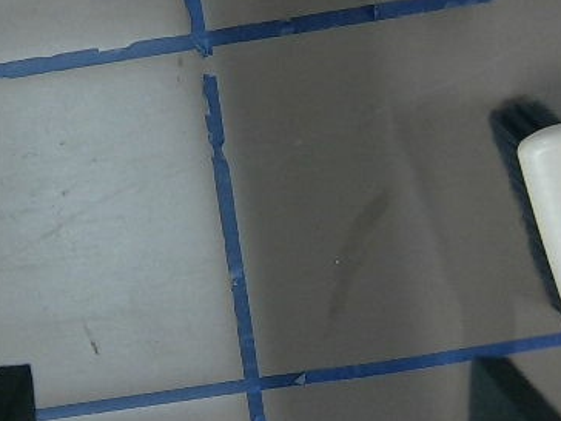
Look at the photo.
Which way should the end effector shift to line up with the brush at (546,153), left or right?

I'm going with right.

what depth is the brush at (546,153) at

Roughly 400 mm from the viewpoint.

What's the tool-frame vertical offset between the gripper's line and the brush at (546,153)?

Should be 12 mm up.

